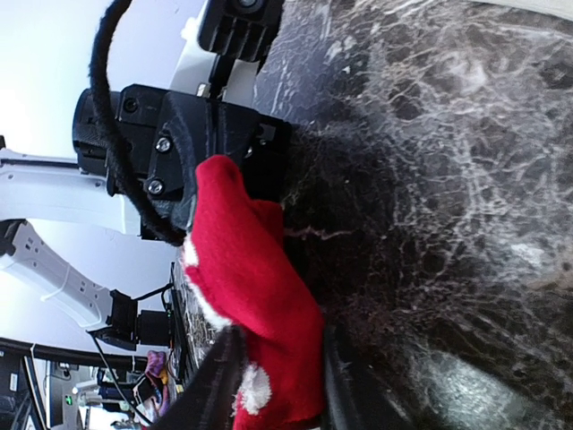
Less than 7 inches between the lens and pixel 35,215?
no
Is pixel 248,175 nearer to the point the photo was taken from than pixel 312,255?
no
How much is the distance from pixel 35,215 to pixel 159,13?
22.0 inches
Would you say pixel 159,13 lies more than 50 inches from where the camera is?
no
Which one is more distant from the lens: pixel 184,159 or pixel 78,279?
pixel 78,279
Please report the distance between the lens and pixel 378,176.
4.3 inches
